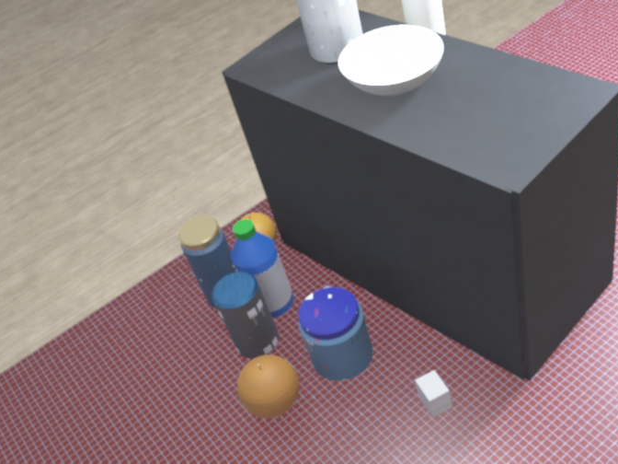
Relative to the camera, the bowl at (392, 59) sits at a depth of 1005 mm.
The bottle at (262, 266) appears at a camera distance of 1124 mm.
The distance from point (470, 320) to point (412, 151) is 269 mm.
The range from the camera to the jar at (206, 252) is 1141 mm.
The scene depth at point (95, 255) is 2582 mm.
Measured from the camera, point (470, 320) is 1022 mm away.
